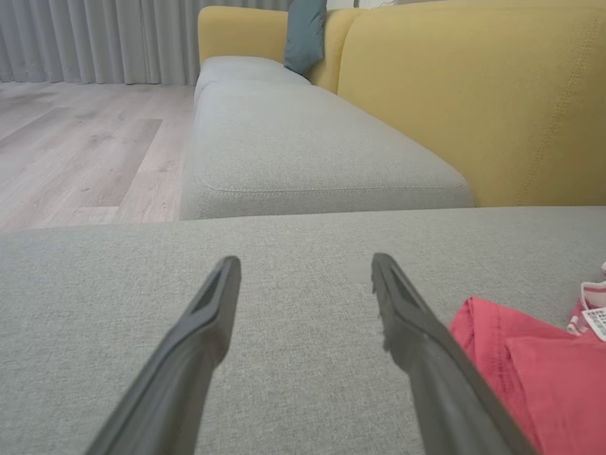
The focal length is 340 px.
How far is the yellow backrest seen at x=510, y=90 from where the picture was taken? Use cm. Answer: That's 62.8 centimetres.
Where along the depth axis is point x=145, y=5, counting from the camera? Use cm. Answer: That's 296.6 centimetres.
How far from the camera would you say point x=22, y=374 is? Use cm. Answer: Around 19.8 centimetres.
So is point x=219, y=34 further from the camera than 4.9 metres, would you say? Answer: No.
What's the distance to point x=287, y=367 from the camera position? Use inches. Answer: Roughly 8.3 inches.
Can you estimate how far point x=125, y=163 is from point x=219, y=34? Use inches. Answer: My estimate is 58.5 inches.
